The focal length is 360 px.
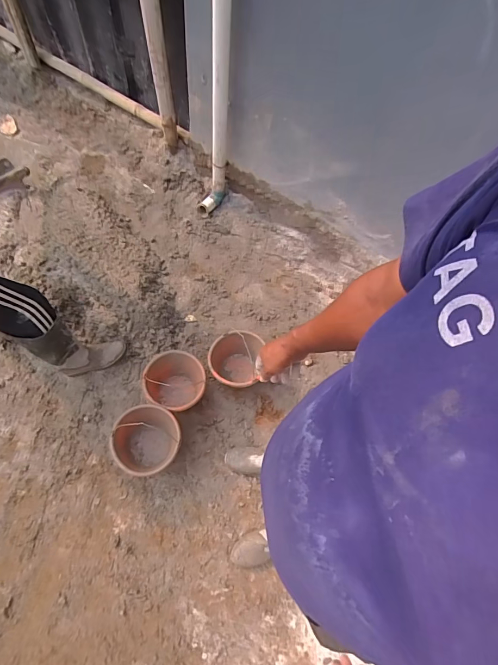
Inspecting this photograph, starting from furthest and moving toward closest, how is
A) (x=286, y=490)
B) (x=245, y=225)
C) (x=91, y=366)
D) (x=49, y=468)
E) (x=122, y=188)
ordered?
(x=122, y=188), (x=245, y=225), (x=91, y=366), (x=49, y=468), (x=286, y=490)

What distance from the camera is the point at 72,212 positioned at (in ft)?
6.608

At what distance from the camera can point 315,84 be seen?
51.16 inches

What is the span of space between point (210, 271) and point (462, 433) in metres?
1.770

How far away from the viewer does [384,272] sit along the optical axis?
17.13 inches

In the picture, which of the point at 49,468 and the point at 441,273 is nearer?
the point at 441,273

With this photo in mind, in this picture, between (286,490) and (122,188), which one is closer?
(286,490)

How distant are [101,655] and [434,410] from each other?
4.785 ft

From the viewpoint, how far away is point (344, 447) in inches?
11.66

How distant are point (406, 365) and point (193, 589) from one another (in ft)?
4.325

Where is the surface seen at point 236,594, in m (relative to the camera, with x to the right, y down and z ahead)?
(-0.045, 0.908, 1.187)

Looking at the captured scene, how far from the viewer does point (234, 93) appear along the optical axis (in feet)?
4.924

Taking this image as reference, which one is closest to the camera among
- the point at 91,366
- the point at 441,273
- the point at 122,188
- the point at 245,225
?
the point at 441,273

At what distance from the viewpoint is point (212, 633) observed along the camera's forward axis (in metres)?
1.131

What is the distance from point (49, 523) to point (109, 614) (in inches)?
14.99

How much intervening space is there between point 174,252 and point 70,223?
574 millimetres

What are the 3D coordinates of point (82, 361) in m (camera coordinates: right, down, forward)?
(-0.702, 0.124, 1.489)

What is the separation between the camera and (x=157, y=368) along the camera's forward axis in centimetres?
147.4

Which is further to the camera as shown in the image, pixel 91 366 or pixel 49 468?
pixel 91 366

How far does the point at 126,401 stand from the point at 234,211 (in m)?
1.137

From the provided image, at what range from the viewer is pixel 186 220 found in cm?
201.7

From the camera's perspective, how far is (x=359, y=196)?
5.140 feet

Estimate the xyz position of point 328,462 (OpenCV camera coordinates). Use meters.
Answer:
(0.069, 0.114, 0.311)
